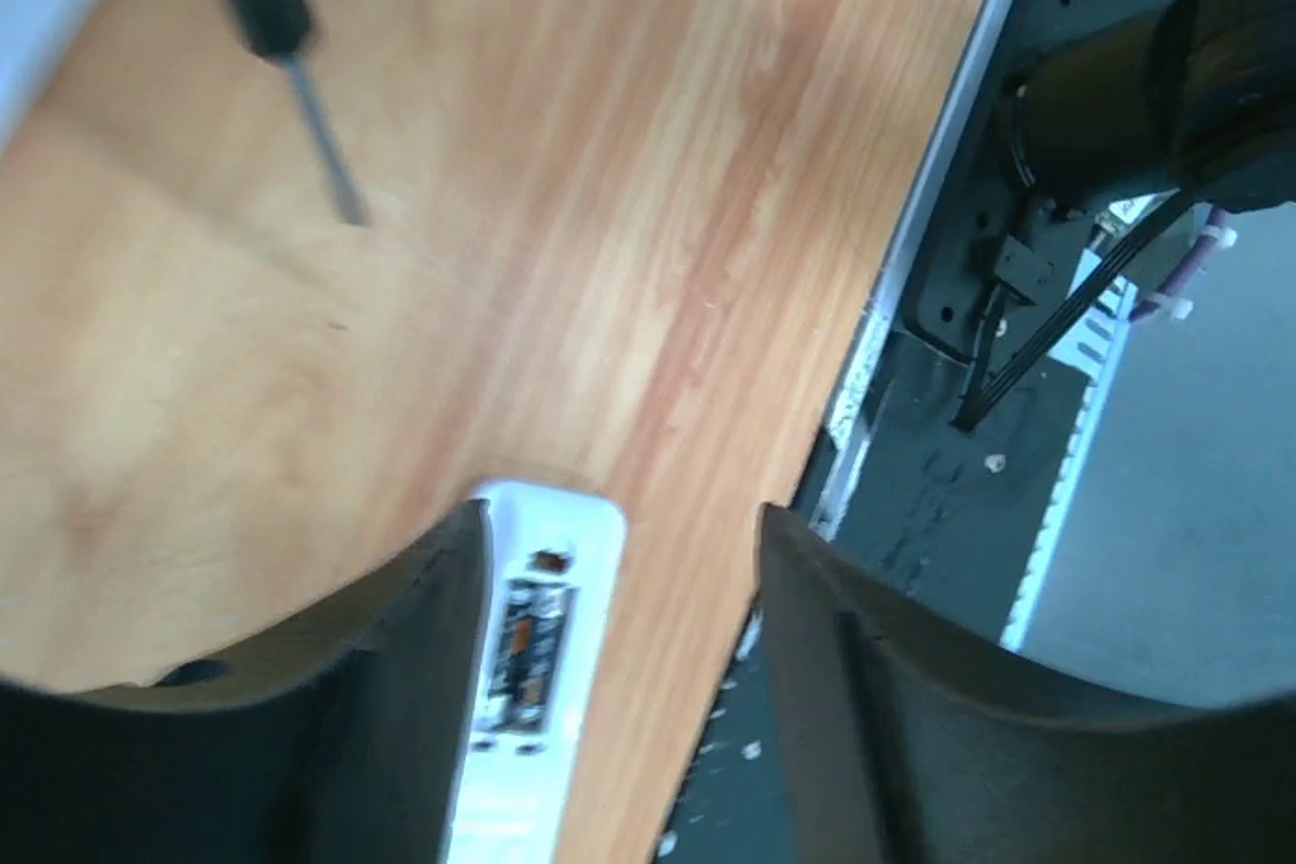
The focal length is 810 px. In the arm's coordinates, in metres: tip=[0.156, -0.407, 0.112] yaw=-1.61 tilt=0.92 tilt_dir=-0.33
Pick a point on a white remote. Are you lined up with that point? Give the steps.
White remote: pixel (557, 529)
Going straight down, the gripper lands at: (497, 471)
Gap right in the picture ≈ 0.015 m
Gap up in the picture ≈ -0.016 m
Picture right, in the arm's axes = (cos(yaw), sin(yaw)) = (cos(-1.61), sin(-1.61)) = (-0.039, -0.999)
Picture up, in the arm's axes = (-sin(yaw), cos(yaw)) = (0.999, -0.039)
Move = gap right × picture right + gap up × picture up = 0.015 × (-0.039, -0.999) + (-0.016) × (0.999, -0.039) = (-0.017, -0.014) m
New position = tip + move = (0.156, -0.407) + (-0.017, -0.014) = (0.139, -0.421) m
Length of the move = √((-0.017)² + (-0.014)²) = 0.022 m
Lined up (within 0.02 m)? 0.022 ≥ 0.02, so no
